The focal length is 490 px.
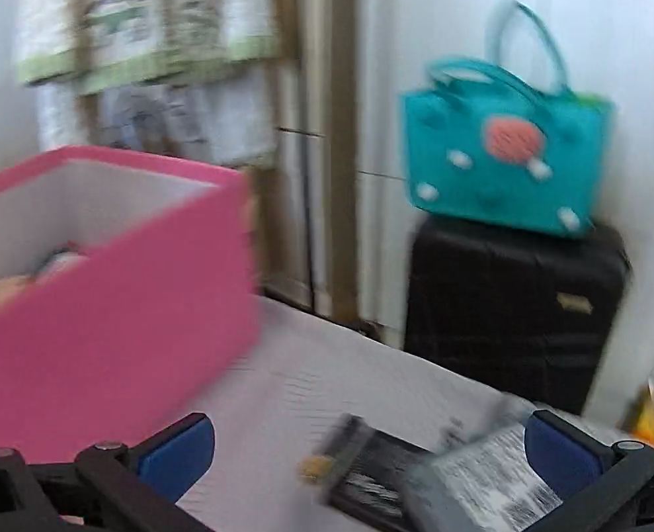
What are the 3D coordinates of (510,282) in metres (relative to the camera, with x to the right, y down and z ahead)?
(0.284, 0.023, 0.727)

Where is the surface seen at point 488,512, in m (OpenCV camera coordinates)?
(0.067, 0.104, 0.181)

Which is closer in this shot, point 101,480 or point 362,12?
point 101,480

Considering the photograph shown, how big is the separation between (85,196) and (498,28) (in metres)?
0.750

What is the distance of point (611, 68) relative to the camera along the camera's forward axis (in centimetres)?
69.7

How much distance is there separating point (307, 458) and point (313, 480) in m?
0.014

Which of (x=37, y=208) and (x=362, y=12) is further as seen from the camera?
(x=362, y=12)

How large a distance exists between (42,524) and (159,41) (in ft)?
3.421

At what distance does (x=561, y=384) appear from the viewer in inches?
29.80

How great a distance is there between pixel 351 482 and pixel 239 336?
0.119 metres

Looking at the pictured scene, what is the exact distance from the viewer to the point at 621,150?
747 millimetres

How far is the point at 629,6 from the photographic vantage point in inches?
24.76

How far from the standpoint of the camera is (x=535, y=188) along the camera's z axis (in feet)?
2.280

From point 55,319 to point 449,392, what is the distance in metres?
0.205

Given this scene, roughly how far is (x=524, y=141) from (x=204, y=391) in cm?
58.2

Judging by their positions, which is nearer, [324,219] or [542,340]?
[542,340]

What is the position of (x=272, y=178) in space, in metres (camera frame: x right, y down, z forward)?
(-0.154, -0.245, 1.366)

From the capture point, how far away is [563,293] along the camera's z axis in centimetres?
68.8

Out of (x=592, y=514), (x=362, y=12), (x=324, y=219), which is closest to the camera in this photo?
(x=592, y=514)

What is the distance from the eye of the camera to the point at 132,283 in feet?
0.694

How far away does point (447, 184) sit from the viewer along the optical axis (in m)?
0.772

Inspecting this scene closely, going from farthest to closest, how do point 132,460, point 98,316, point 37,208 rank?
point 37,208, point 98,316, point 132,460

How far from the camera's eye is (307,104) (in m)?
1.212
